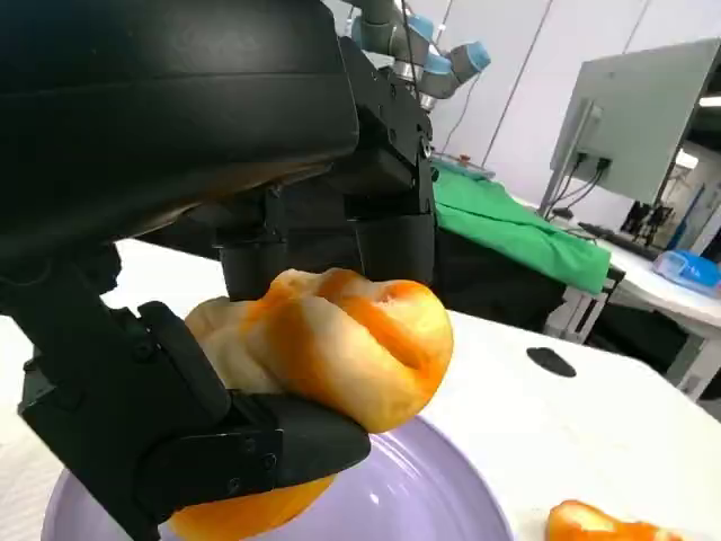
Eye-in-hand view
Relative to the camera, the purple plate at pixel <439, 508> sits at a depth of 240 millimeters.
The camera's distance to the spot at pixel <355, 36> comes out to 1040 millimeters.
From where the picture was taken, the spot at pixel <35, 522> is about 178 millimeters away.
